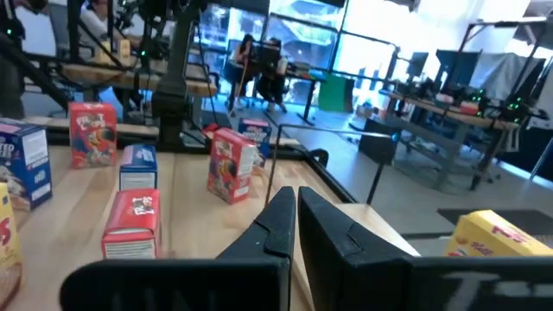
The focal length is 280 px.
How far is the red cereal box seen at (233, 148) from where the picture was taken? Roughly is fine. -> The red cereal box seen at (233, 148) sits about 496 millimeters away.
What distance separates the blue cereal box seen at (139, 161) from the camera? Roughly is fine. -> About 343 millimeters.
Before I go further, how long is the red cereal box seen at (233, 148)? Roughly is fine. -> Roughly 127 millimeters at its longest.
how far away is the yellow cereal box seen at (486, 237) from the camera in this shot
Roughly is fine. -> It's about 248 millimeters away.
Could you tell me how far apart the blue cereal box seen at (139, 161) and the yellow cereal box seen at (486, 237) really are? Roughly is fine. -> Just about 374 millimeters.
